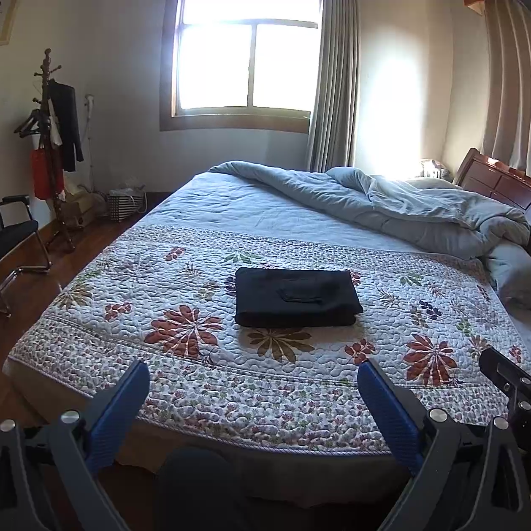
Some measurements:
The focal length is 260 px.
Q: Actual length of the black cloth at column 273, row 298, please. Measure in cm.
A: 31.0
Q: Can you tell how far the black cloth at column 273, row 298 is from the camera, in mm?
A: 640
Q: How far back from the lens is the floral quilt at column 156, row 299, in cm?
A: 66.2
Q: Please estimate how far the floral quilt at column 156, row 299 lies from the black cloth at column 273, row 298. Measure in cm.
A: 31.1
